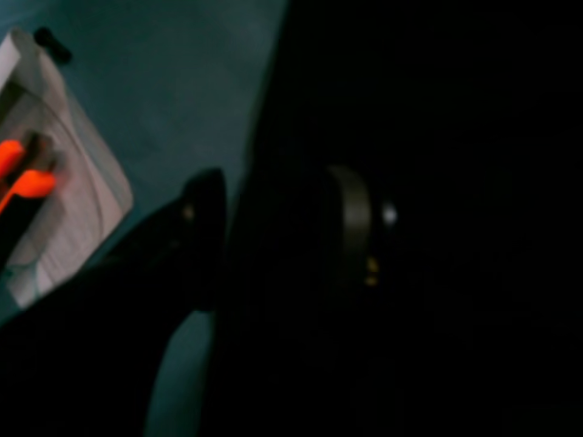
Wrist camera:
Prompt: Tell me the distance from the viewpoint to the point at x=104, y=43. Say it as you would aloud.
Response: One hundred thirty-three millimetres.

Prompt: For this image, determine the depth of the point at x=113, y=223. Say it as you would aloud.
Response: One hundred forty-six millimetres.

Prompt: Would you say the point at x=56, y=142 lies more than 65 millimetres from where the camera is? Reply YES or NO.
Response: YES.

